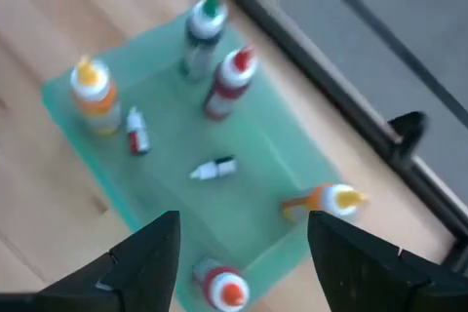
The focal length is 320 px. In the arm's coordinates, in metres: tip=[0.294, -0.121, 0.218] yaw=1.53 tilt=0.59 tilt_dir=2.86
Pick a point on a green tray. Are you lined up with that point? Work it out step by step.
Green tray: at (237, 230)
Spot straight below the gripper: (196, 237)
Error right in the image ≈ 0.045 m
Error up in the image ≈ 0.007 m
Image right, in the arm's axes = (cos(yaw), sin(yaw)) = (cos(1.53), sin(1.53)) = (0.041, 0.999)
Image up, in the arm's axes = (-sin(yaw), cos(yaw)) = (-0.999, 0.041)
Move = error right * image right + error up * image up = 0.045 * (0.041, 0.999) + 0.007 * (-0.999, 0.041) = (-0.005, 0.045) m
Target = tip + move = (0.294, -0.121) + (-0.005, 0.045) = (0.289, -0.076) m
Length of the move = sqrt((-0.005)^2 + 0.045^2) = 0.045 m
Lined up (within 0.02 m)? 0.045 >= 0.02, so no
